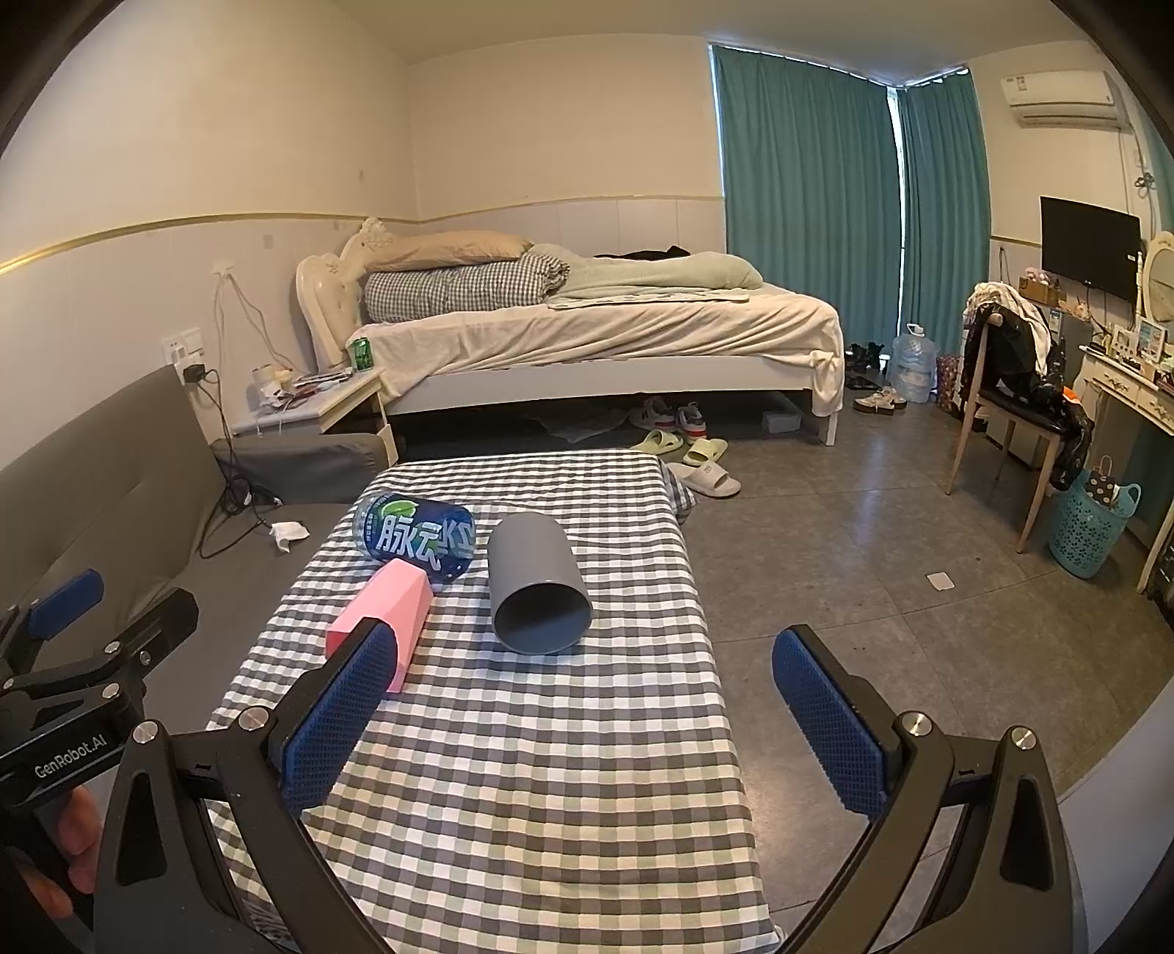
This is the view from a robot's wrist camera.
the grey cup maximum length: 113 millimeters
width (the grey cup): 64 millimeters
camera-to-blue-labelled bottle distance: 367 millimeters
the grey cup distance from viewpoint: 342 millimeters
